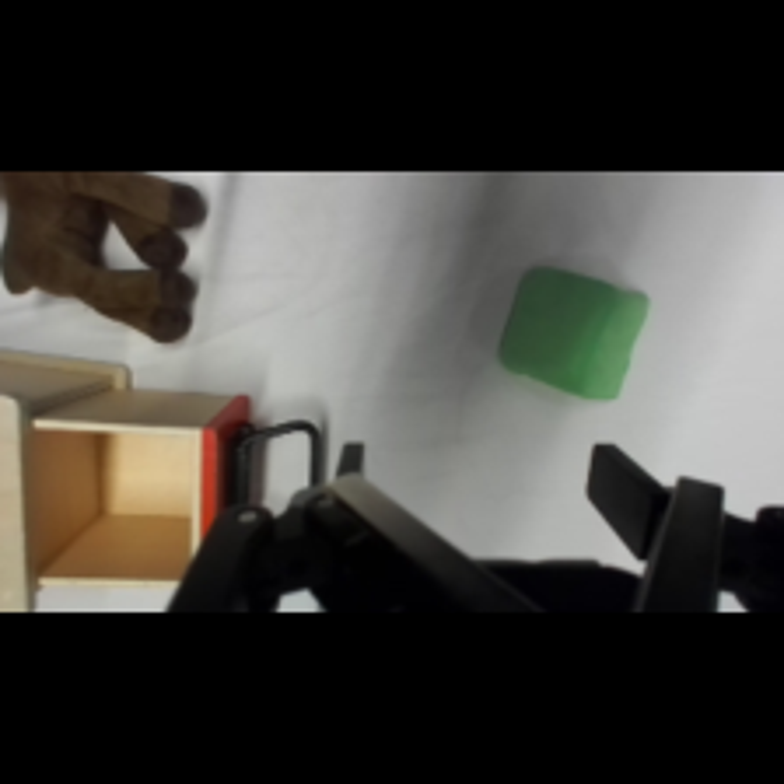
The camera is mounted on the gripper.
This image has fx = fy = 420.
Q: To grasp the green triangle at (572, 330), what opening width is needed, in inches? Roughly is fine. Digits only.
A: 4
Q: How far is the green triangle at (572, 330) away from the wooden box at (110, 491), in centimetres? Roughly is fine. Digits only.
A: 39
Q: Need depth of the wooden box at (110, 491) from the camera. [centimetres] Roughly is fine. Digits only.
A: 35
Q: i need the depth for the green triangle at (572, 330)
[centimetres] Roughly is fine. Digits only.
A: 30
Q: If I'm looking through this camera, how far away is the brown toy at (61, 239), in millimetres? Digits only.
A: 283
